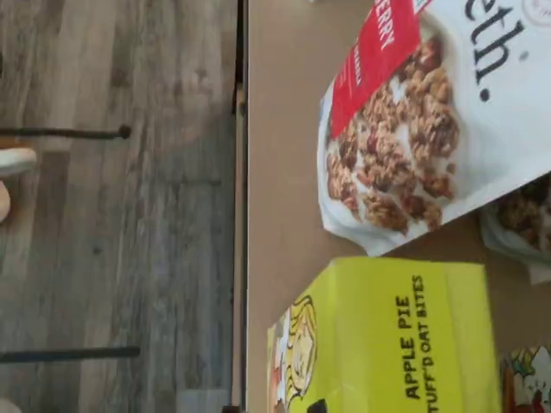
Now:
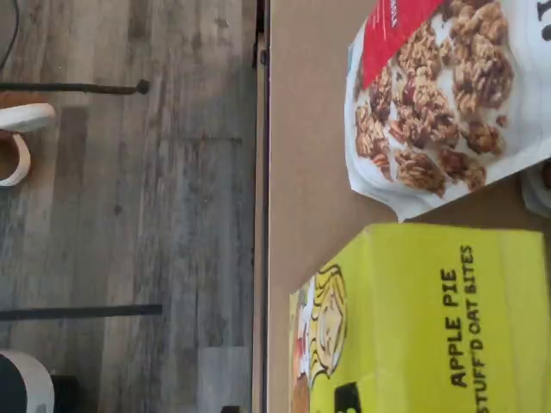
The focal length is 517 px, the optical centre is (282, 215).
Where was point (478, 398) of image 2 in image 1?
[430, 408]
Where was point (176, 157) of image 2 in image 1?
[156, 199]
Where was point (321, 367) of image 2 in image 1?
[295, 391]
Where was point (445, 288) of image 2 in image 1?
[400, 313]
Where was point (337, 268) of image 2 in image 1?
[308, 299]
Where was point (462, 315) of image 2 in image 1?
[415, 336]
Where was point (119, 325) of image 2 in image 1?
[96, 368]
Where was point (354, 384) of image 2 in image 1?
[323, 401]
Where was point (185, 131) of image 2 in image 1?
[165, 174]
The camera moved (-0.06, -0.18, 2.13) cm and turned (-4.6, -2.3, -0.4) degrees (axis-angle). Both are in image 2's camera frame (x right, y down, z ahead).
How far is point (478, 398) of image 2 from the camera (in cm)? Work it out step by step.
Match in image 1: (430, 408)
Lens distortion: small
Corrected for the turn = (430, 408) rotated by (4.6, 2.3, 0.4) degrees = (447, 365)
Shift in y = 365 − 398 = -33 px
Pixels from centre = 365 − 215 = 150 px
Depth = (focal length × move down − pixels from centre × move ahead) ÷ shift = (517 × (-0.18) − 150 × 2.13) ÷ (-33) = (-93.06 − 319.5) ÷ (-33) = -412.56 ÷ (-33) = 12.5 cm
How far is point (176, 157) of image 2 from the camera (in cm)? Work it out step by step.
Match in image 1: (156, 199)
Lens distortion: small
Corrected for the turn = (156, 199) rotated by (4.6, 2.3, 0.4) degrees = (177, 157)
Shift in x = 177 − 176 = 1 px, too small to triangulate
Depth by eye ≈ 108.3 cm
